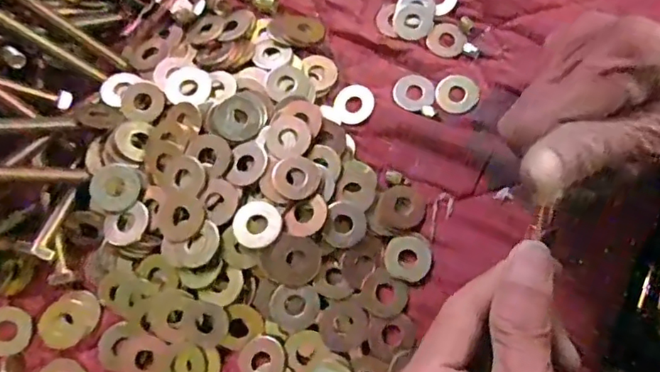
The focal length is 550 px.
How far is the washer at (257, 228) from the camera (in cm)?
28.4
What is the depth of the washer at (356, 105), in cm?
32.7
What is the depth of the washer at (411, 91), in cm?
32.9
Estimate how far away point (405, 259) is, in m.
0.293
